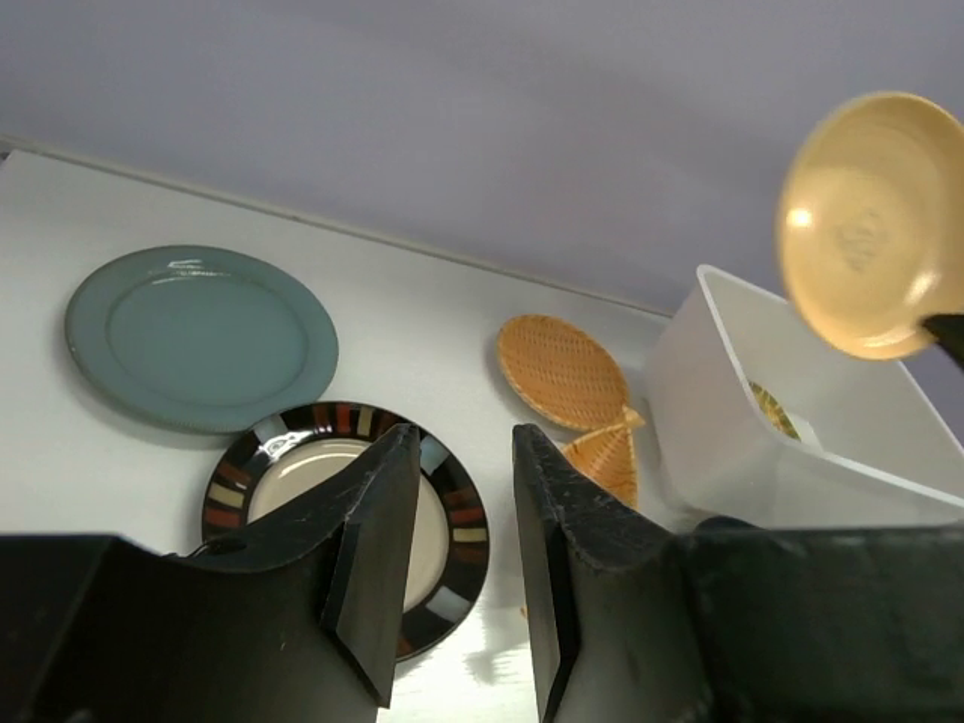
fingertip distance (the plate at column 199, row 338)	43.8 centimeters
